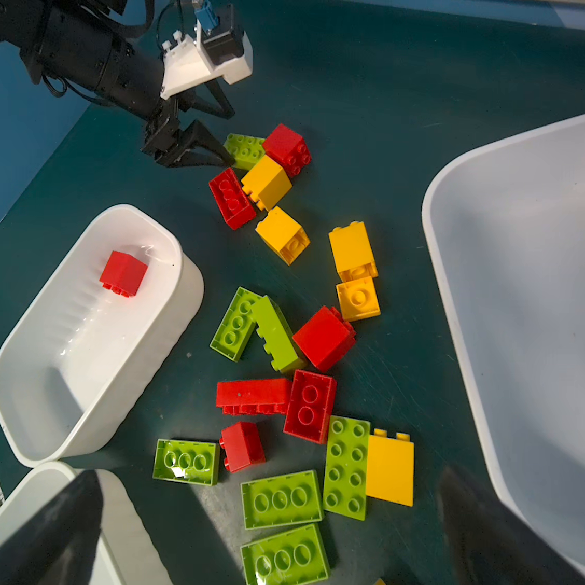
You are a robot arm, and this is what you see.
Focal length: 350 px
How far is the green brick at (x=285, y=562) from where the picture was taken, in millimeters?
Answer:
The depth is 262 mm.
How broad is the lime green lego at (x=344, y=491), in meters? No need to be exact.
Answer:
It measures about 0.03 m.
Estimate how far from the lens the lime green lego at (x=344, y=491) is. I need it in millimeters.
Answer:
Estimated at 261 mm.
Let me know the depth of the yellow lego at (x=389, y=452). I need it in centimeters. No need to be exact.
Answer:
It's 25 cm away.
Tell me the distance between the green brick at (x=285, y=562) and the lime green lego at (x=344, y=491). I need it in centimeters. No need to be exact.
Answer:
Roughly 7 cm in a straight line.
